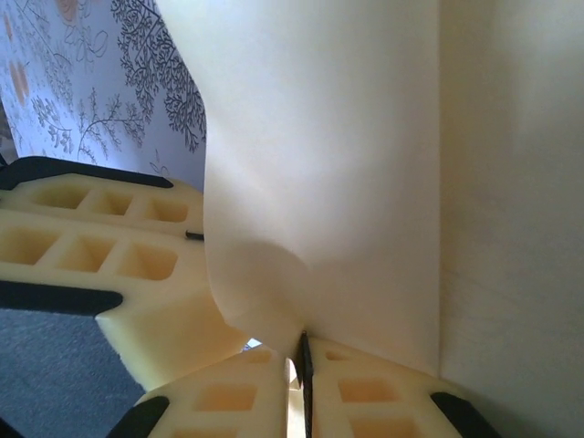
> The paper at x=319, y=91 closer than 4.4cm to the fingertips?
Nope
